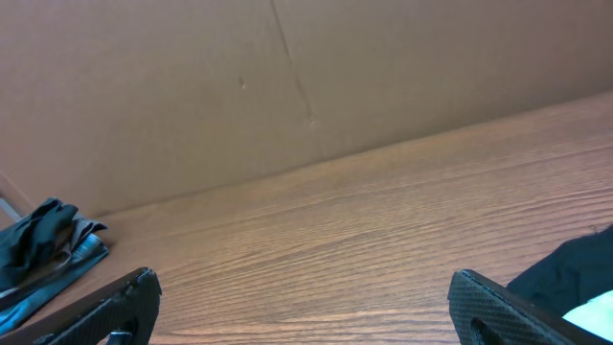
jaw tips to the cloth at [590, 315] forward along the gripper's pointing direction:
8.6 cm
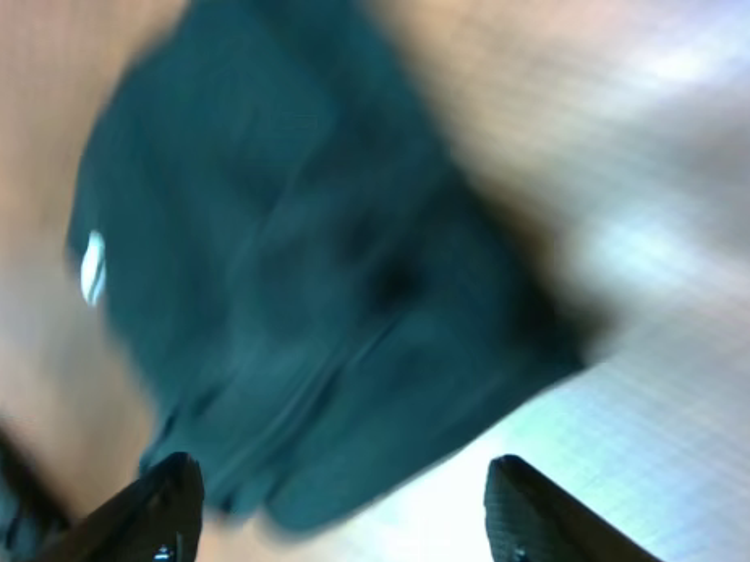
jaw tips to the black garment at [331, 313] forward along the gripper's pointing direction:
8.8 cm
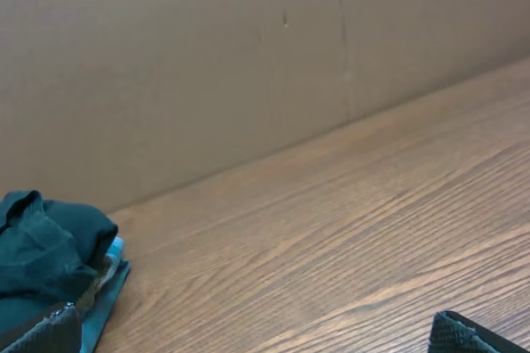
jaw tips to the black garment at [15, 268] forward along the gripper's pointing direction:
16.9 cm
